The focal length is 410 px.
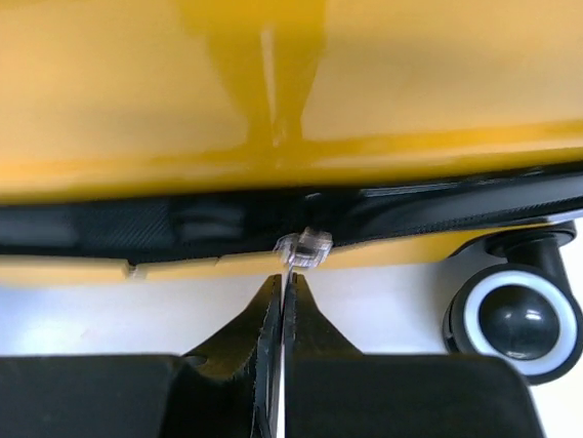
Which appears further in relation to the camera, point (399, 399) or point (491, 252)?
point (491, 252)

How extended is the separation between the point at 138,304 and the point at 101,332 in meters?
0.026

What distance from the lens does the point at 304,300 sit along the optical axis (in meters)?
0.115

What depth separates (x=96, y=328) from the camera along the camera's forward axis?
232 mm

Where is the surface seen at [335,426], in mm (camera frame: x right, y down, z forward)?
(3, 16, 30)

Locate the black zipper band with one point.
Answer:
(174,230)

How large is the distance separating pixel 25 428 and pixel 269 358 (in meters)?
0.057

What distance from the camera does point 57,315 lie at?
0.237 meters

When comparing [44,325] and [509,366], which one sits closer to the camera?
[509,366]

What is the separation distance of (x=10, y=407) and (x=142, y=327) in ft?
0.703

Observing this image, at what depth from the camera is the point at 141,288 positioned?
24.0 centimetres

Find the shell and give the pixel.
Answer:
[379,76]

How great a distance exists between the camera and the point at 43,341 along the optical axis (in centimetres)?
23.2

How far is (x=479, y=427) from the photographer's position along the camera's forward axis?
0.096 feet

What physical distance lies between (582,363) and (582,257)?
59 millimetres

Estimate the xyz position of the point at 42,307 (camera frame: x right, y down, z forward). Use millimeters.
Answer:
(-148, 53, 240)

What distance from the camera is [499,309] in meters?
0.189

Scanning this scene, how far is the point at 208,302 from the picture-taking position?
9.19 inches

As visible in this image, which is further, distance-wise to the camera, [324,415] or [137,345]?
[137,345]
